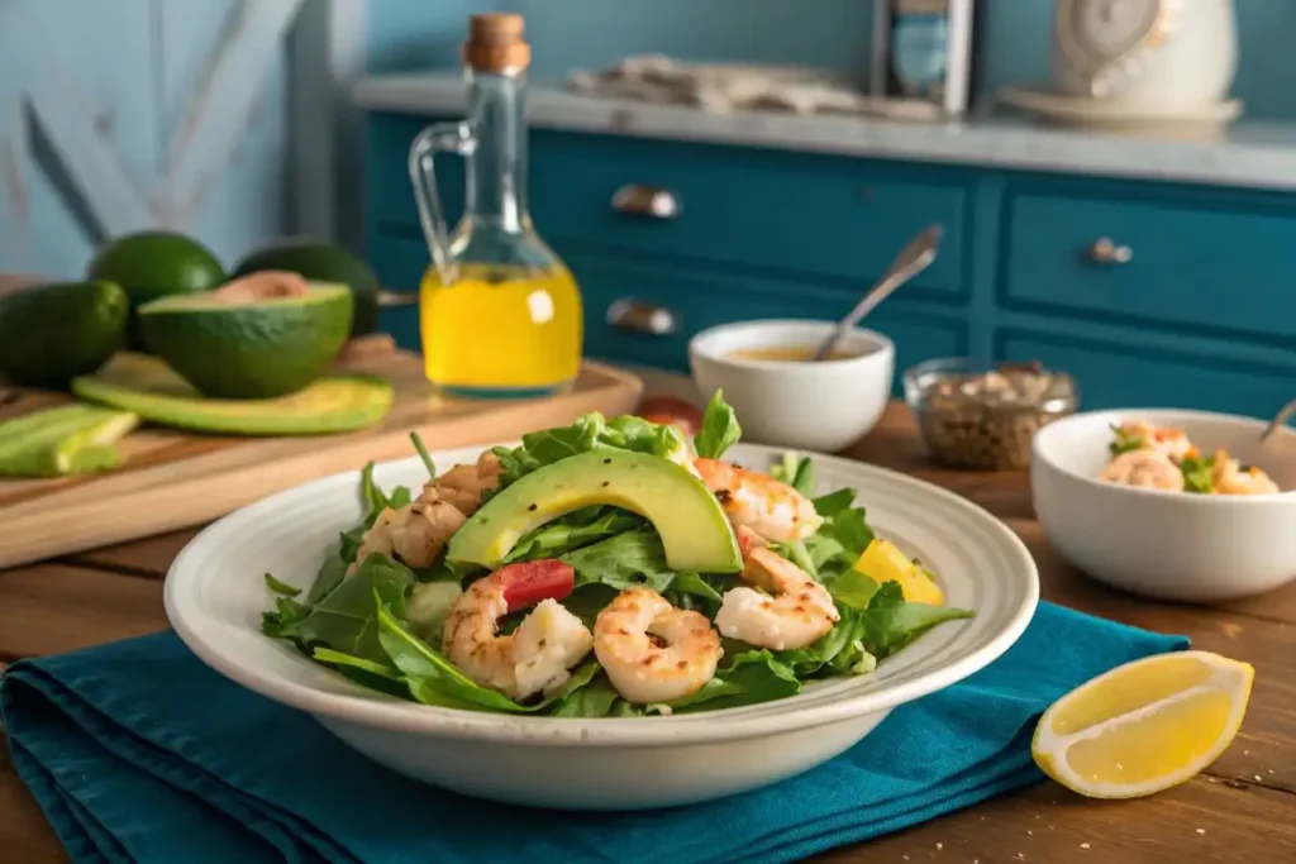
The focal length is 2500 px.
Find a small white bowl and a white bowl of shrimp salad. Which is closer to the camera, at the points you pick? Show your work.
Small white bowl: at (797, 385), depth ≈ 112.8 cm
White bowl of shrimp salad: at (606, 609), depth ≈ 79.4 cm
Compare the depths: 79.4 < 112.8
Closer to the camera: white bowl of shrimp salad
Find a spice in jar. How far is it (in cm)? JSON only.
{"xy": [989, 414], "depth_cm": 112.1}
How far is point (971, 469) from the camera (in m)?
1.139
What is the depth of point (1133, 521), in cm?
95.1
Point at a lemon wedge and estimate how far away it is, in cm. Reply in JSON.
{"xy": [1144, 724], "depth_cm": 82.2}
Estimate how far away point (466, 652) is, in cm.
78.6
